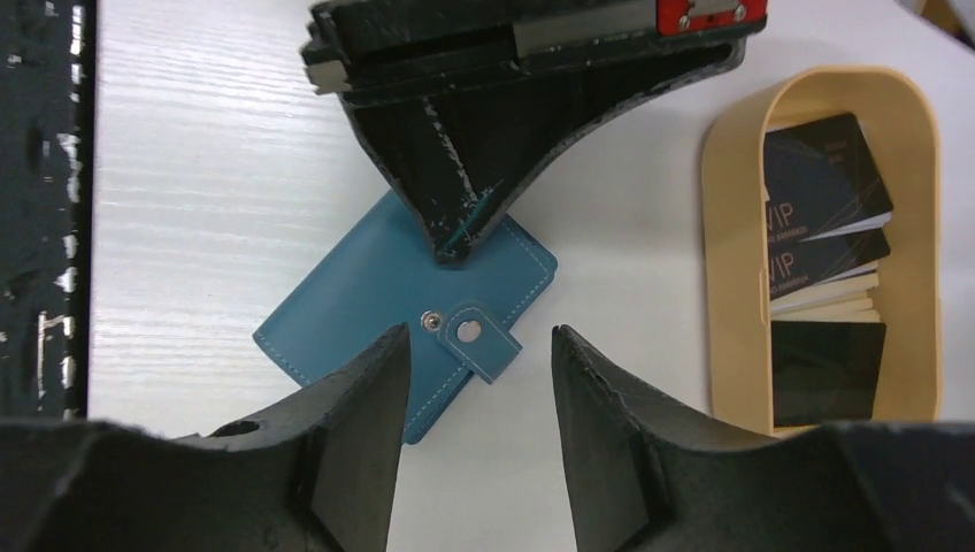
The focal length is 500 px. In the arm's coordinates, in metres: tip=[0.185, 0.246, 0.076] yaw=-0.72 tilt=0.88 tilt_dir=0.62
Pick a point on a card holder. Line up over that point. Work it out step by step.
Card holder: pixel (377, 286)
Going straight down, the gripper lands at: (447, 315)
Gap right in the image ≈ -0.027 m
Gap up in the image ≈ 0.011 m
Image right, in the arm's axes = (cos(yaw), sin(yaw)) = (cos(-0.72), sin(-0.72)) = (0.752, -0.659)
Image up, in the arm's axes = (-sin(yaw), cos(yaw)) = (0.659, 0.752)
Move = gap right × image right + gap up × image up = -0.027 × (0.752, -0.659) + 0.011 × (0.659, 0.752) = (-0.013, 0.026) m
Goal = tip + move = (0.185, 0.246) + (-0.013, 0.026) = (0.172, 0.272) m
Length of the move = √((-0.013)² + 0.026²) = 0.029 m
Lined up already (within 0.02 m)? 0.029 ≥ 0.02, so no
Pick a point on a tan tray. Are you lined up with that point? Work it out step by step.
Tan tray: pixel (868, 91)
Going straight down, the gripper lands at: (447, 315)
Gap right in the image ≈ 0.198 m
Gap up in the image ≈ 0.102 m
Image right, in the arm's axes = (cos(yaw), sin(yaw)) = (cos(-0.72), sin(-0.72)) = (0.752, -0.659)
Image up, in the arm's axes = (-sin(yaw), cos(yaw)) = (0.659, 0.752)
Move = gap right × image right + gap up × image up = 0.198 × (0.752, -0.659) + 0.102 × (0.659, 0.752) = (0.216, -0.054) m
Goal = tip + move = (0.185, 0.246) + (0.216, -0.054) = (0.401, 0.192) m
Length of the move = √(0.216² + (-0.054)²) = 0.223 m
Lined up (within 0.02 m)? 0.223 ≥ 0.02, so no
